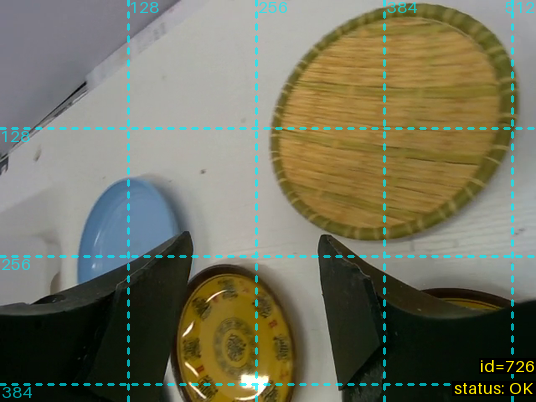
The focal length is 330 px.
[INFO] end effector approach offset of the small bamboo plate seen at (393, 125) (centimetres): 11.8
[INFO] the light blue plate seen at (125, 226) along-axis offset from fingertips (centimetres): 16.6
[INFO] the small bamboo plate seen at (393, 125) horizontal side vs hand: right
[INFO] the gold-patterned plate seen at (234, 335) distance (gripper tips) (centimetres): 19.0
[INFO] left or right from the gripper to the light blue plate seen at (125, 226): left
